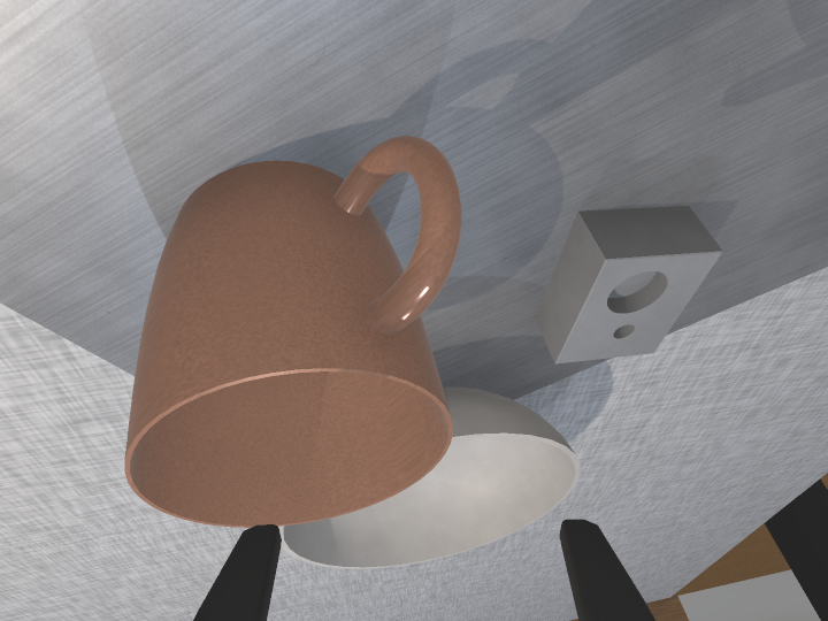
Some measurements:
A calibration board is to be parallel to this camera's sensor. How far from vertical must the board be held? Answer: roughly 39°
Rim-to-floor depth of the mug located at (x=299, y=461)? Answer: roughly 0.082 meters
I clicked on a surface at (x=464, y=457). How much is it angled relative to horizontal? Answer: roughly 34°
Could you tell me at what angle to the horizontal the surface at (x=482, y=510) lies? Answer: roughly 66°
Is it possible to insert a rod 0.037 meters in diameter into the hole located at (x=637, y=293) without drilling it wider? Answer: no
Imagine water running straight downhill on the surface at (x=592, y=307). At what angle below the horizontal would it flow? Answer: roughly 0°
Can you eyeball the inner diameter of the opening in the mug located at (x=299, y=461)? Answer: roughly 0.085 meters
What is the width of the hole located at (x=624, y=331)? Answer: roughly 0.010 meters
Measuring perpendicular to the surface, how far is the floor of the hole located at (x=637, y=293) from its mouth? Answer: roughly 0.009 meters
